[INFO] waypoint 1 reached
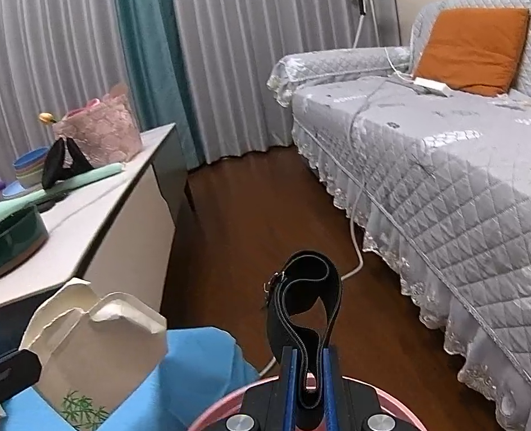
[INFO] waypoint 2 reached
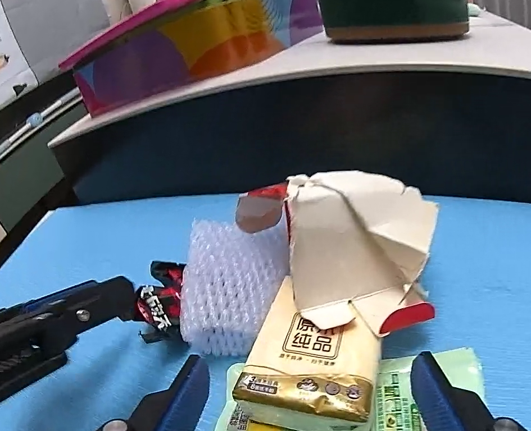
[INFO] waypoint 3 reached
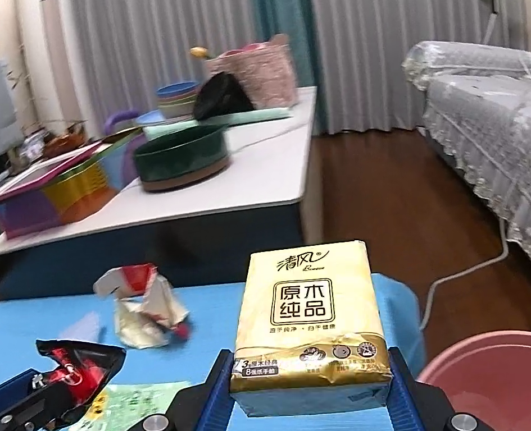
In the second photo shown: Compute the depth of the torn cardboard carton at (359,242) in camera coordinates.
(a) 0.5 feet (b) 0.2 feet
a
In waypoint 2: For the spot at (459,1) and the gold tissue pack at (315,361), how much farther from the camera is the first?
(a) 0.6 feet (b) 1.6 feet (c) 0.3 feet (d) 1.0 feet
c
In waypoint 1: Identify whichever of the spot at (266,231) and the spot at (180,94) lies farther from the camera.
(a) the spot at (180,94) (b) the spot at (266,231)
a
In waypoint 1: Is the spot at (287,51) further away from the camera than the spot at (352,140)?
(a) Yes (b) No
a
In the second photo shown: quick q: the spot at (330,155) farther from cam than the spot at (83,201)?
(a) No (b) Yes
a
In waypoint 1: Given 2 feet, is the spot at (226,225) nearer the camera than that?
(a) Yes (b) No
b
